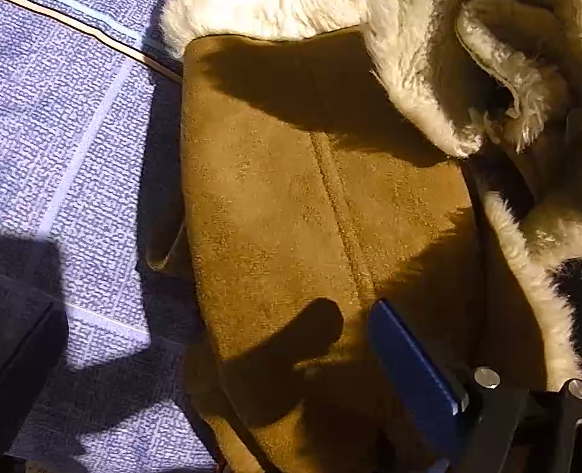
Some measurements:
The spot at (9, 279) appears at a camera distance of 0.151 meters.
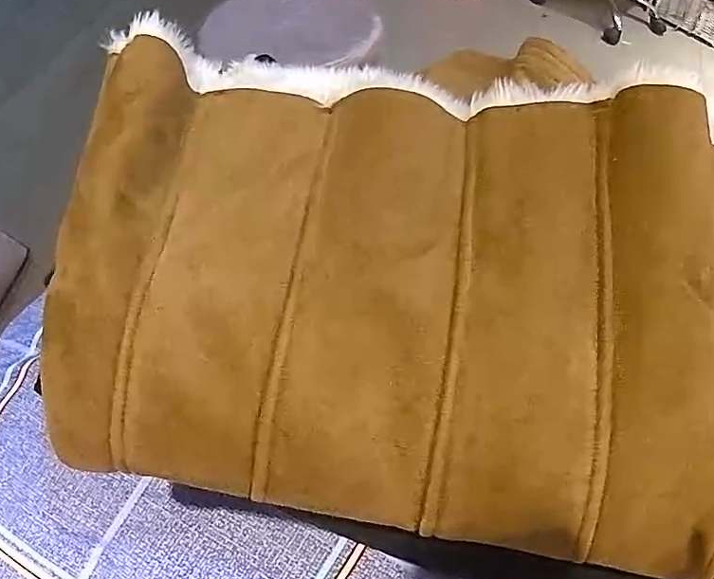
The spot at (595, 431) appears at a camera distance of 0.262 meters.
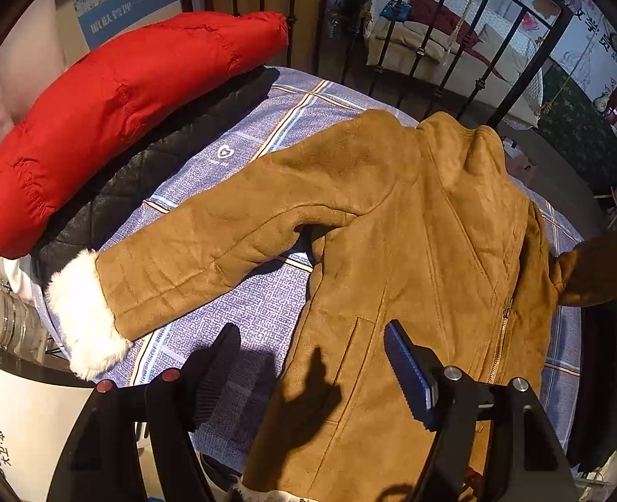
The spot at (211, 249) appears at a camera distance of 0.270 meters.
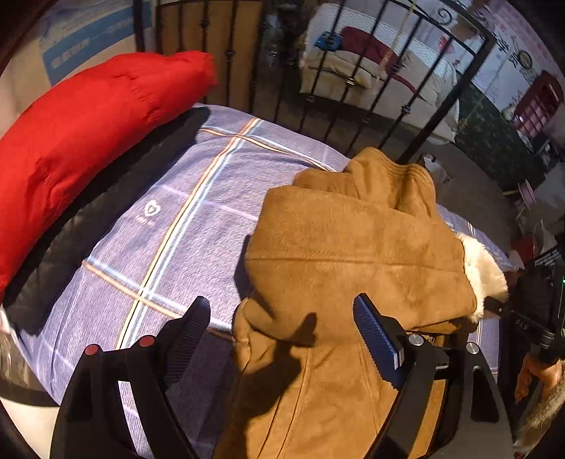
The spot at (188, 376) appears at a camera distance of 0.197 meters.
